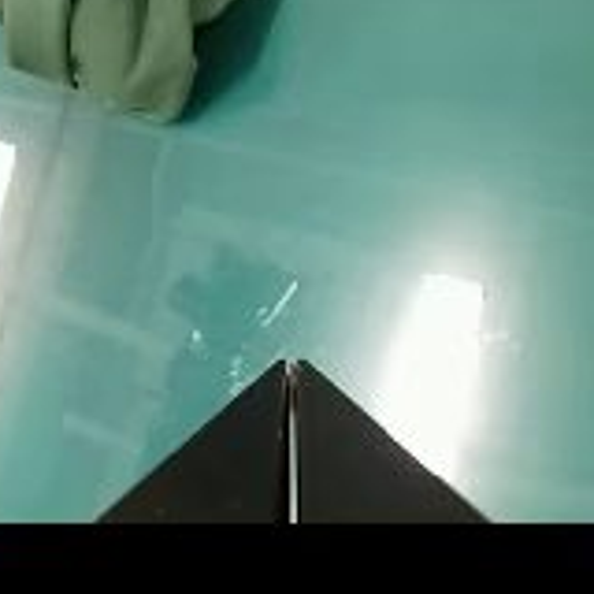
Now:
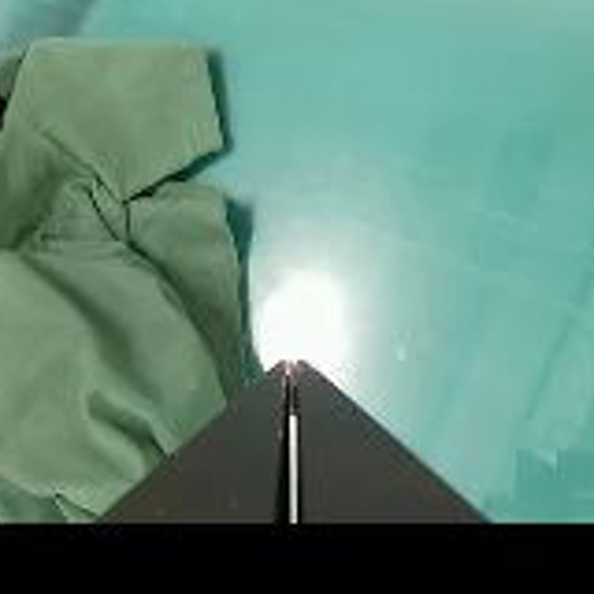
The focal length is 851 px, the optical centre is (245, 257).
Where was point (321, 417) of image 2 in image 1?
on the gripper
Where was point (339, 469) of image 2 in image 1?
on the gripper
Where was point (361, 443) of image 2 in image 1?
on the gripper
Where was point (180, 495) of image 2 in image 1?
on the gripper
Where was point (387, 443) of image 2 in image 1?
on the gripper
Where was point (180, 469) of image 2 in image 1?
on the gripper
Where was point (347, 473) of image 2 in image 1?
on the gripper
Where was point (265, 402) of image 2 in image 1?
on the gripper
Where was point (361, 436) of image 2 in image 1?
on the gripper
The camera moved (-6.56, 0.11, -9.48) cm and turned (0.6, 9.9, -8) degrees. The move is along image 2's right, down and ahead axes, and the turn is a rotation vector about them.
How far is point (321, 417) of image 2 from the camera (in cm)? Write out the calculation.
Match in image 1: it moves with the camera, so can't triangulate
Estimated depth ~ 13.7 cm
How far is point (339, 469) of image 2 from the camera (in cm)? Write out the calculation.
Match in image 1: it moves with the camera, so can't triangulate
Estimated depth ~ 11.7 cm
